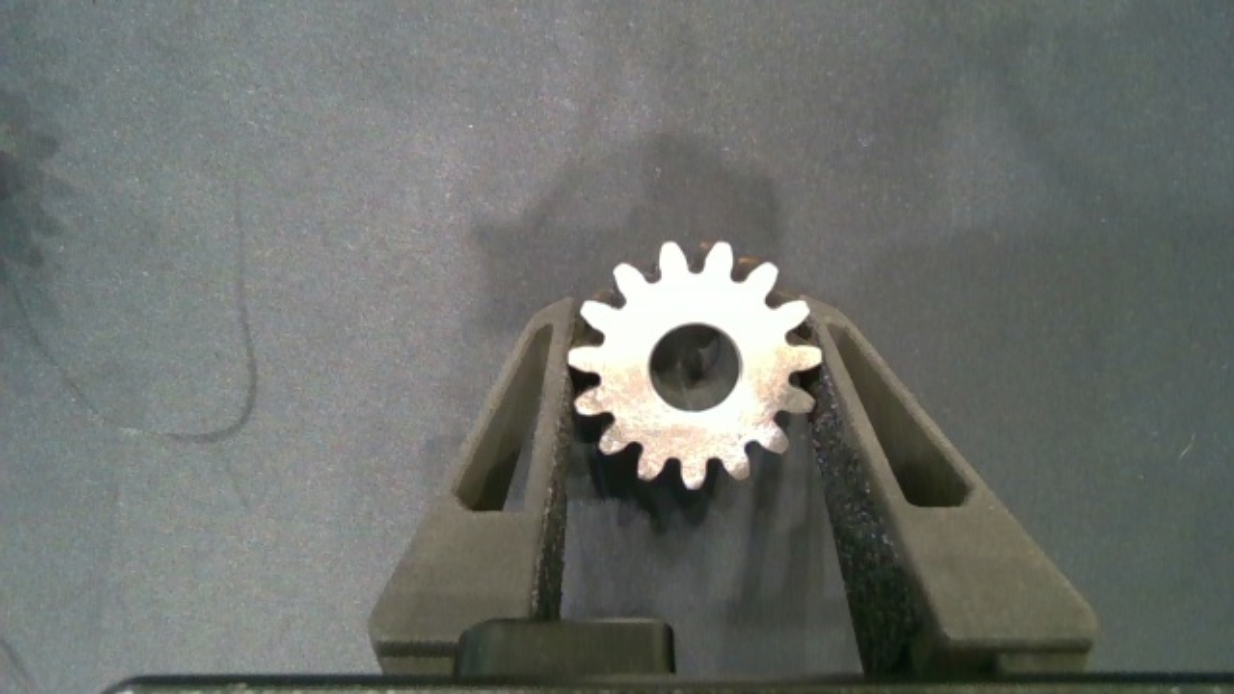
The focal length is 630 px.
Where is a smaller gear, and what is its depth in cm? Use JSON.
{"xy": [697, 359], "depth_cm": 11.9}
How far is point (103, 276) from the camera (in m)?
0.126
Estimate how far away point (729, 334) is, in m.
0.102
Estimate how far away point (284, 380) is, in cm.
12.9
